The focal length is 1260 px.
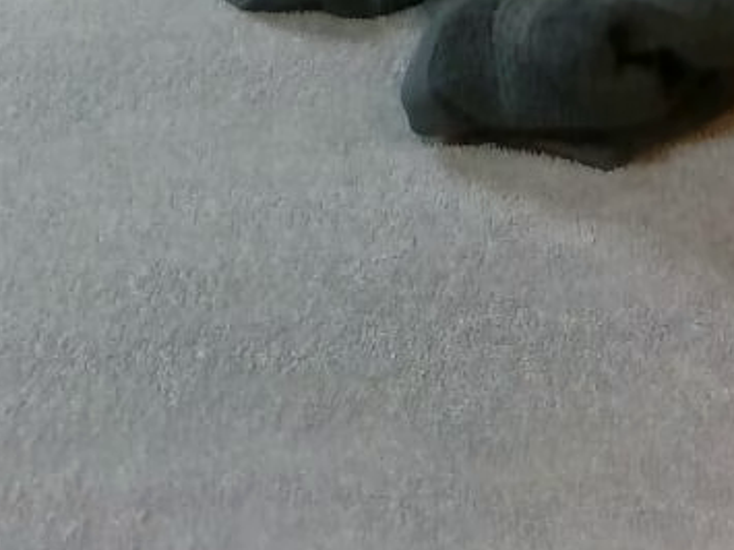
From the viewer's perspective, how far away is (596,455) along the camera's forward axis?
391 mm

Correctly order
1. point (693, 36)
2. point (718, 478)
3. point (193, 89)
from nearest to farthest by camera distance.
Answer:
point (718, 478), point (693, 36), point (193, 89)

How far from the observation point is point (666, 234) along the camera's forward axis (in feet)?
1.492

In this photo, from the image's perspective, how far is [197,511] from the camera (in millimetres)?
396

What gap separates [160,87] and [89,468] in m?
0.207

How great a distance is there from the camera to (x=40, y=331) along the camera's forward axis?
0.465m

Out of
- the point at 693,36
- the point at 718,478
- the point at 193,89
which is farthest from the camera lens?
the point at 193,89

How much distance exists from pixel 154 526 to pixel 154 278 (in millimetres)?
114

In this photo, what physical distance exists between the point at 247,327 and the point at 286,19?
0.190 m

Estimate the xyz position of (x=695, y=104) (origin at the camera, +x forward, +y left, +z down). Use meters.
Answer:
(0.479, -0.121, -0.063)

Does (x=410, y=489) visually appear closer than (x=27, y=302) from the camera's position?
Yes

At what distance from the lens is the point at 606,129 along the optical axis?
47.3 cm

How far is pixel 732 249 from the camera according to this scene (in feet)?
1.463

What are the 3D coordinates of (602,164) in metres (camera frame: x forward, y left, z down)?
(0.482, -0.088, -0.041)

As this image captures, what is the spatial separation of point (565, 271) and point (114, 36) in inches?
10.35

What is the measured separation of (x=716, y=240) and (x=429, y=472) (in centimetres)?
13.7

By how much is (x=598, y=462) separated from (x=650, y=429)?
0.021 meters

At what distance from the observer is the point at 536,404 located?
408 mm

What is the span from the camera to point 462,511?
383 millimetres

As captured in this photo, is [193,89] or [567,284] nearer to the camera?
[567,284]

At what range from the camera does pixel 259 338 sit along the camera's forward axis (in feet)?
1.464

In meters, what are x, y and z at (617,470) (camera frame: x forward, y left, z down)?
(0.387, -0.077, 0.060)

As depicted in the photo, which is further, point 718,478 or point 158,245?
point 158,245
